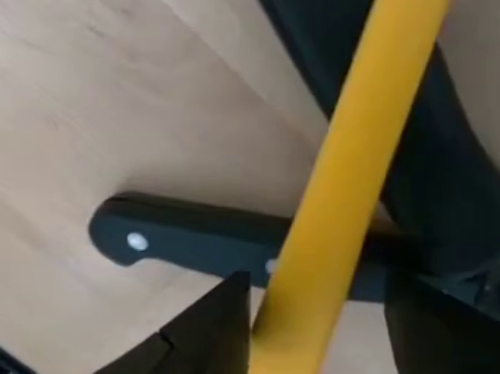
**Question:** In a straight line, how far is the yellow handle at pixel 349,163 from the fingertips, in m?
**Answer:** 0.041 m

